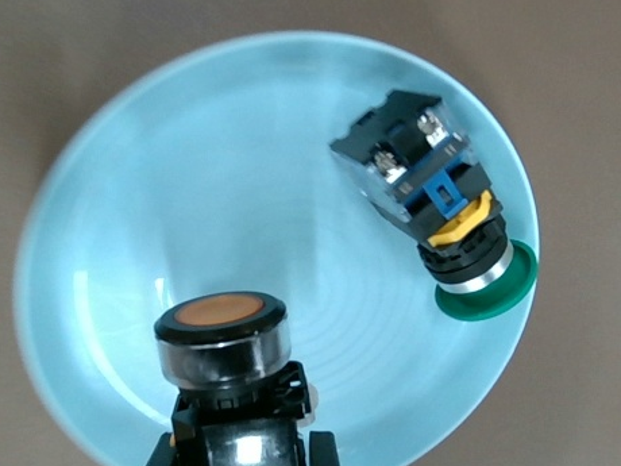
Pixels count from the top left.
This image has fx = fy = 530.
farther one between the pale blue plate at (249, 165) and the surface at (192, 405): the pale blue plate at (249, 165)
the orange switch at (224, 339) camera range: 13 cm
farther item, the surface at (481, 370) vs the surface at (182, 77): the surface at (481, 370)
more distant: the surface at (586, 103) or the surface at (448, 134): the surface at (586, 103)
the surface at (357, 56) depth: 16 cm
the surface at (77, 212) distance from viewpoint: 17 cm
